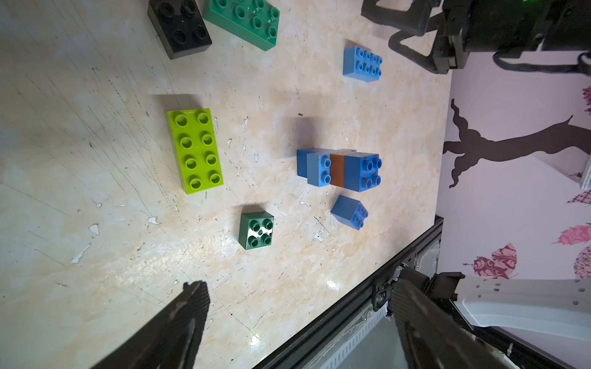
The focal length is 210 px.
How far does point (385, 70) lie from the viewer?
0.360m

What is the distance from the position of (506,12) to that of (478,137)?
544mm

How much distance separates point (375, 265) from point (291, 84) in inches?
15.28

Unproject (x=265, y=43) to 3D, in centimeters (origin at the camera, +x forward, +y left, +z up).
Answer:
(20.2, 3.1, 12.3)

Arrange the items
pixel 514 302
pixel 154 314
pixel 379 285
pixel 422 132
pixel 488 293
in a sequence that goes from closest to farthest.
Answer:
pixel 154 314 < pixel 514 302 < pixel 488 293 < pixel 379 285 < pixel 422 132

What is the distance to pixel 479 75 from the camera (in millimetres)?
572

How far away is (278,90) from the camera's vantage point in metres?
0.233

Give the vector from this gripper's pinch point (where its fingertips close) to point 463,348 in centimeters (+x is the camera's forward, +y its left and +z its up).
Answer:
(-3.6, -4.7, 0.4)

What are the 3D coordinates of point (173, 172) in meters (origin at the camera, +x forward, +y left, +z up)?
(0.179, 0.109, 0.004)

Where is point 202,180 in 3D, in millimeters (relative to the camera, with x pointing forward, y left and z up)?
(177, 82, -2)

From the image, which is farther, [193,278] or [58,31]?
[193,278]

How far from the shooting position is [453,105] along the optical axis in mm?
630

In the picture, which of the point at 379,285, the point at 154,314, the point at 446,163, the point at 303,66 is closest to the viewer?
the point at 154,314

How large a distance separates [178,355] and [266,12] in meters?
0.237

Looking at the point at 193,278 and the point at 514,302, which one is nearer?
the point at 193,278

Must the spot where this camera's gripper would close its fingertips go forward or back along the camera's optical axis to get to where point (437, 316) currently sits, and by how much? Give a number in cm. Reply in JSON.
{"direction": "back", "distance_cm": 2.4}

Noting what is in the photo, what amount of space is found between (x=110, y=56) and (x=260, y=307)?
0.277m

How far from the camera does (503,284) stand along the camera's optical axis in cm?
31.7

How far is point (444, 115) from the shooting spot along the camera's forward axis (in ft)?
1.888

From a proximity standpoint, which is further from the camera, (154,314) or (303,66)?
(303,66)

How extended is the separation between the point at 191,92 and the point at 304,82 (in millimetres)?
132

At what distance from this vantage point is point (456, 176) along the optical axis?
652mm

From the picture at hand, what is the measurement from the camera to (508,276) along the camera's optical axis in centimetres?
59.0

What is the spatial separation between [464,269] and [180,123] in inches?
34.55

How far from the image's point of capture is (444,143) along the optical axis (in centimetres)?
66.2

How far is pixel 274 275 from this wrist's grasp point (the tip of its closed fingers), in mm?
191

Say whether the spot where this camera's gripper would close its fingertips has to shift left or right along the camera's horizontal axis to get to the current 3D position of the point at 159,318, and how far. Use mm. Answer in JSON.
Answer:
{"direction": "left", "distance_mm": 47}
